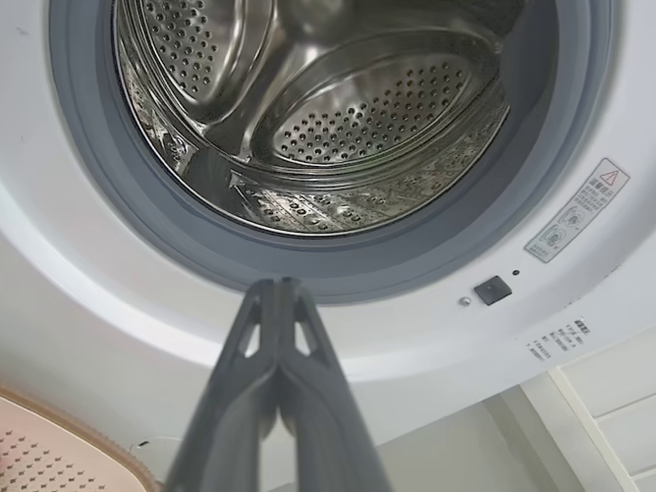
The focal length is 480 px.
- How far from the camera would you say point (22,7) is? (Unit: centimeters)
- Estimated at 27.6 cm.
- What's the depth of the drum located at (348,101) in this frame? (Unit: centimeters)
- It's about 71.6 cm away.
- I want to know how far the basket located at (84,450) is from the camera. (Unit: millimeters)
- Approximately 410 mm.
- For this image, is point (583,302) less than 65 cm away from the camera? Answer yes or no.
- yes
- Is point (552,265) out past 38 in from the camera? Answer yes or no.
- no
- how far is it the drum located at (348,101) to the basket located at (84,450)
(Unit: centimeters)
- Close to 55.7 cm.
